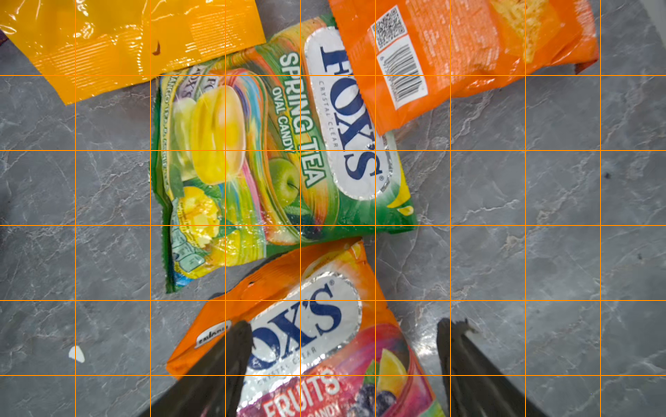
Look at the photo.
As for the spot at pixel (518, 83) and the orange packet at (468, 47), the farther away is the spot at pixel (518, 83).
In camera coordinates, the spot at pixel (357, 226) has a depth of 13 cm.
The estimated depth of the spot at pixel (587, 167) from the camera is 14 cm.
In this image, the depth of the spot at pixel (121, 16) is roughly 13 cm.
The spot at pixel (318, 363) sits 11 cm from the camera.
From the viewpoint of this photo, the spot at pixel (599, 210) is 14 cm away.
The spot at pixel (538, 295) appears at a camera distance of 14 cm.
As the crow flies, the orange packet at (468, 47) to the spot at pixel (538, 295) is 14 cm.
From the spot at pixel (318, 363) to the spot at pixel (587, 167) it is 19 cm.
